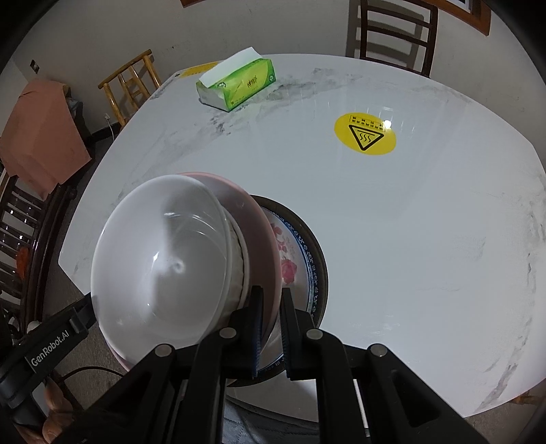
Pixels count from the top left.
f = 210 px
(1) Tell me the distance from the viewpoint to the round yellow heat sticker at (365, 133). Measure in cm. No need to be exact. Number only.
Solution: 26
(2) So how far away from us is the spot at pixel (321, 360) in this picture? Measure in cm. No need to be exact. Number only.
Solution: 6
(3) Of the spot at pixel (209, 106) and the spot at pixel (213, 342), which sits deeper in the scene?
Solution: spot at pixel (209, 106)
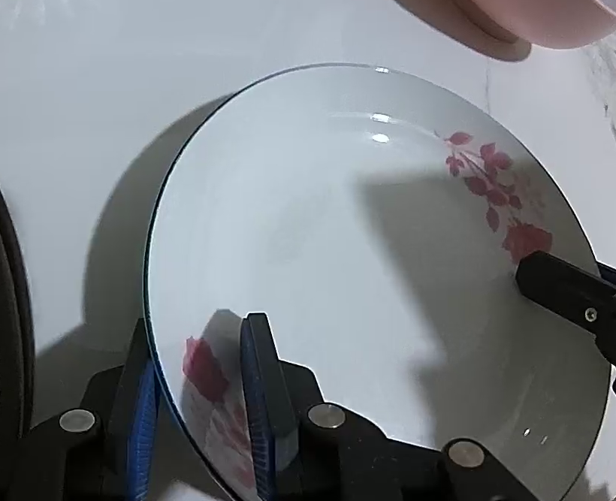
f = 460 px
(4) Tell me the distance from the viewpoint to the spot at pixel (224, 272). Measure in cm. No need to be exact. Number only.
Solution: 13
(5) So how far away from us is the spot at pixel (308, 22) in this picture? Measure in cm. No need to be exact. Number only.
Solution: 20
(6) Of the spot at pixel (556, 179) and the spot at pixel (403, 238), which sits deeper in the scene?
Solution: spot at pixel (556, 179)
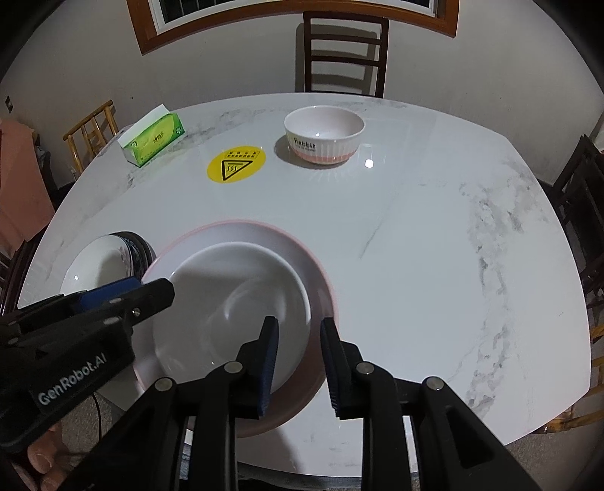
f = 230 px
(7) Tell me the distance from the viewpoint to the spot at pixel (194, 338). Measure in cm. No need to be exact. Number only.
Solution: 16
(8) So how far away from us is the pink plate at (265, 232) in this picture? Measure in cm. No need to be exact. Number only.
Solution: 16
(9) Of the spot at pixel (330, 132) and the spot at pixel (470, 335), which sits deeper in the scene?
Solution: spot at pixel (330, 132)
